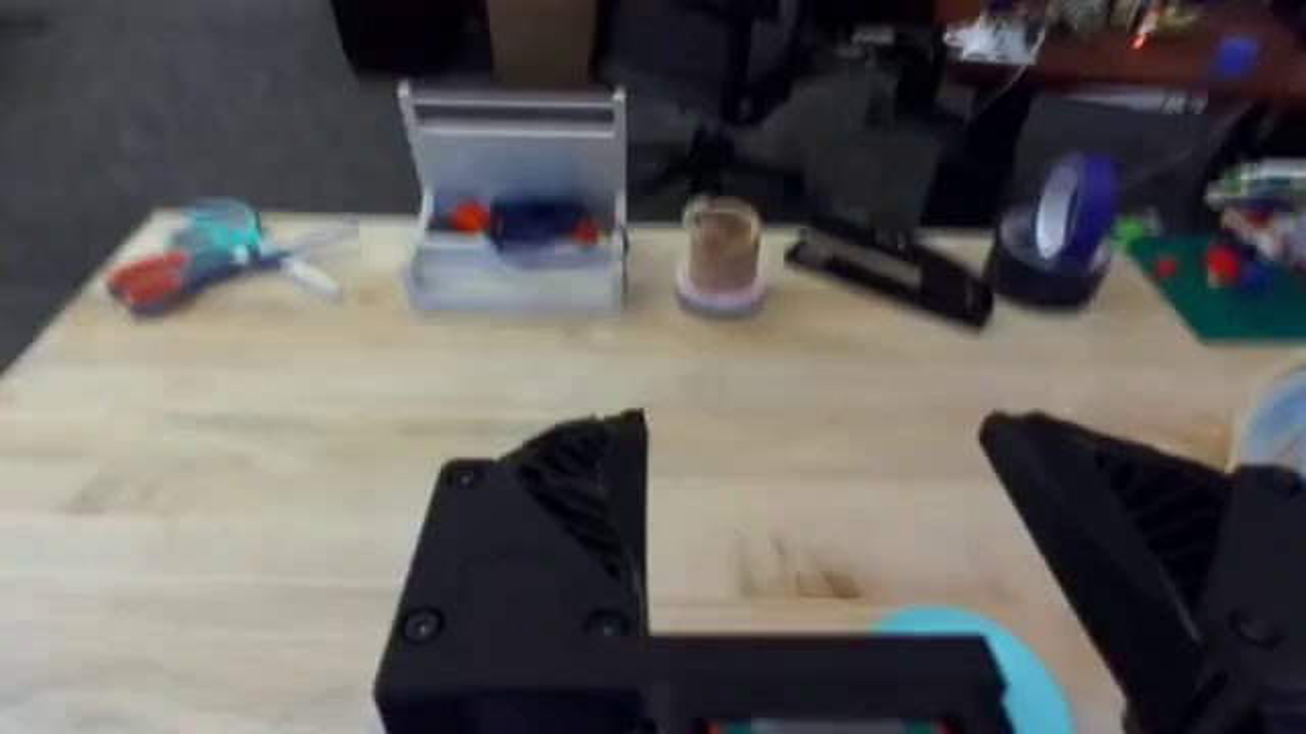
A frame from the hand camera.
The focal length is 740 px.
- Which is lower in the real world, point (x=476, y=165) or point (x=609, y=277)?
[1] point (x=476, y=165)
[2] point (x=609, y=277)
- [2] point (x=609, y=277)
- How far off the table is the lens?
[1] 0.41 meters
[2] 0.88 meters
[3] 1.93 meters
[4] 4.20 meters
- [1] 0.41 meters
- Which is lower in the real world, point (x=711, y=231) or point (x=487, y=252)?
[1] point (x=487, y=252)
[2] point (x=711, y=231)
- [1] point (x=487, y=252)
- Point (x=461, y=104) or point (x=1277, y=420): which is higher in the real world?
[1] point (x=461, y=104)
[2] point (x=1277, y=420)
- [1] point (x=461, y=104)
